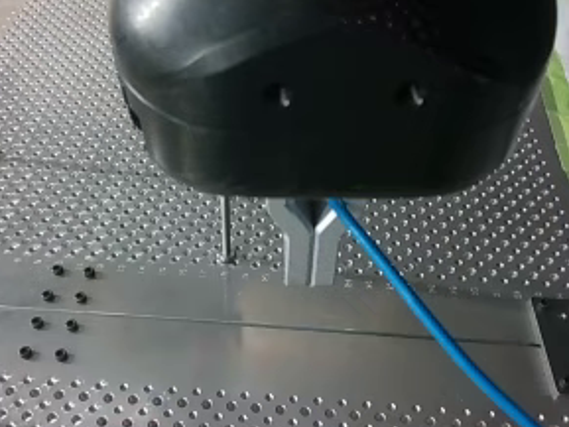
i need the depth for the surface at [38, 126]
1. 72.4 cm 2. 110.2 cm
1
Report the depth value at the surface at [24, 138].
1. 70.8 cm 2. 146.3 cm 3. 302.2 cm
1
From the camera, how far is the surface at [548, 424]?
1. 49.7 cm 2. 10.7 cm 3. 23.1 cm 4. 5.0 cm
1
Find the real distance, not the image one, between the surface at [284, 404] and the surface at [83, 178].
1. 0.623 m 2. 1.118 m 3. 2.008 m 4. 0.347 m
4
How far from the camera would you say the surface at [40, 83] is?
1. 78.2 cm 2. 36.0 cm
1
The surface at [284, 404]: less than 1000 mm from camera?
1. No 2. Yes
2
